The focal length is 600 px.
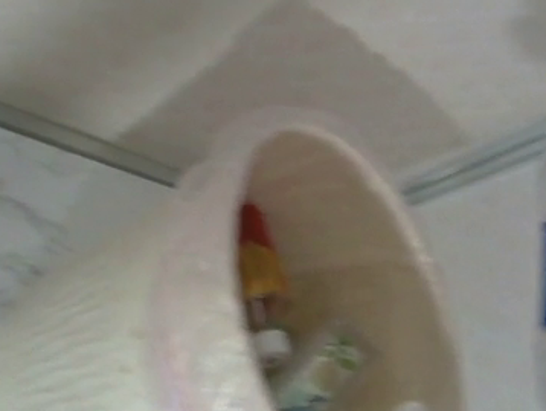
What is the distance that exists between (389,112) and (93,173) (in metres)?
0.351

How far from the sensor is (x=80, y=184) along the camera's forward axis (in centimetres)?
63.0

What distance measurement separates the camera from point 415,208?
92.0 centimetres

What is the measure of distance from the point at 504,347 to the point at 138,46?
0.590 metres

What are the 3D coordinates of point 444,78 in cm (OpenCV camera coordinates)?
(19.1, -14.1, 66.1)

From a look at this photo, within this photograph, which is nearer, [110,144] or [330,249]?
[330,249]

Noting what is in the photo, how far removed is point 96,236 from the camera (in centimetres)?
62.5

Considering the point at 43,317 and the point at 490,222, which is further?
the point at 490,222

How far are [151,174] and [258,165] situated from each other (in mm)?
294

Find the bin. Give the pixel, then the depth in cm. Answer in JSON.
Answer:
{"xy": [84, 385], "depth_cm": 38.7}

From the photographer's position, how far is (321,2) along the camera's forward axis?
519mm

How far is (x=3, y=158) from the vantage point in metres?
0.567

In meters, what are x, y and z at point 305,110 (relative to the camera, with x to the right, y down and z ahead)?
(0.024, -0.070, 0.438)

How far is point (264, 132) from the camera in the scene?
37.7 centimetres

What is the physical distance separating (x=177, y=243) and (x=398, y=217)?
230mm

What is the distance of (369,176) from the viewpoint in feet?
1.619

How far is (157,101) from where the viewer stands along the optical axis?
634 millimetres

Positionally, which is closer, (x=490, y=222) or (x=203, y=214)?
(x=203, y=214)
